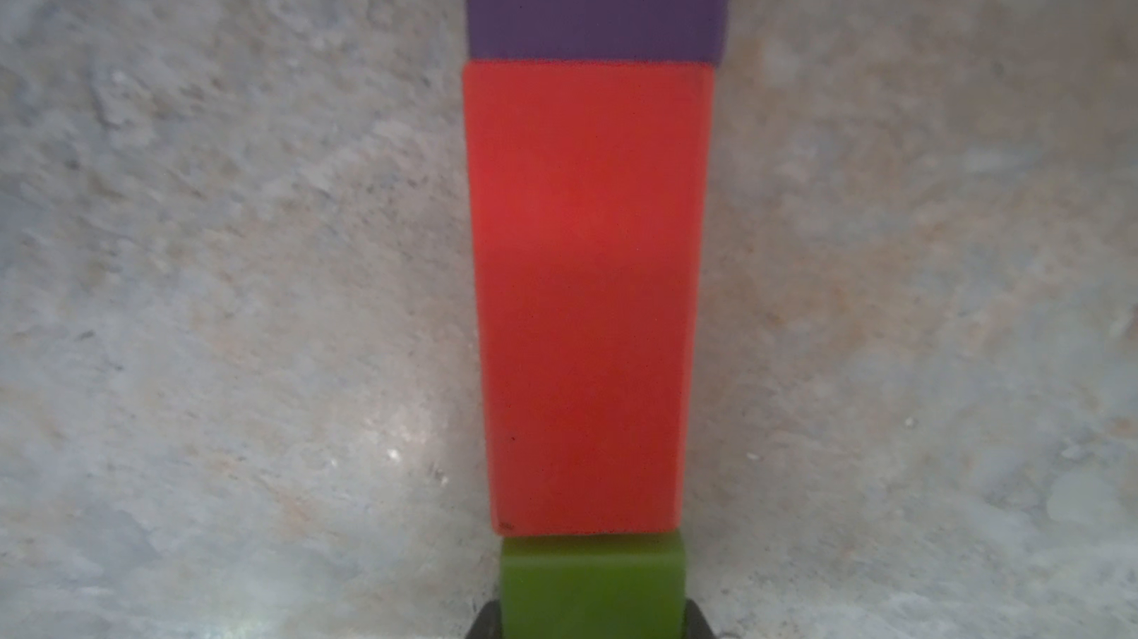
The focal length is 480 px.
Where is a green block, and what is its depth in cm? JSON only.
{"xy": [590, 593], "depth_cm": 7.7}
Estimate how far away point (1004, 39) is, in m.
0.07
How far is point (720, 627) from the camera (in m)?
0.10
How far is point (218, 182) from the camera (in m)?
0.07
